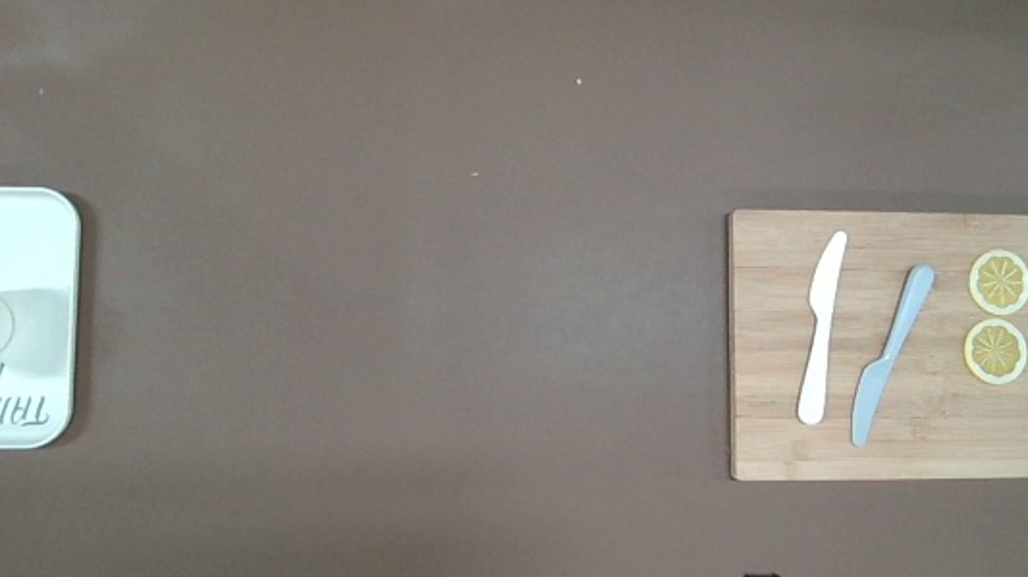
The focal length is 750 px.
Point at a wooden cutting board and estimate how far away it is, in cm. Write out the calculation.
Position in the image: (946, 425)
Edge pixels: (910, 215), (910, 477)
Span in the image = 477 − 215 = 262 px
Real span ≈ 23.6 cm
Distance from the camera = focal length × real span ÷ span in the image = 750 × 23.6 ÷ 262 = 67.6 cm
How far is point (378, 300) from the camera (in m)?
0.65
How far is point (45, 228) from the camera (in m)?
0.63
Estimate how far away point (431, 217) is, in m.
0.66
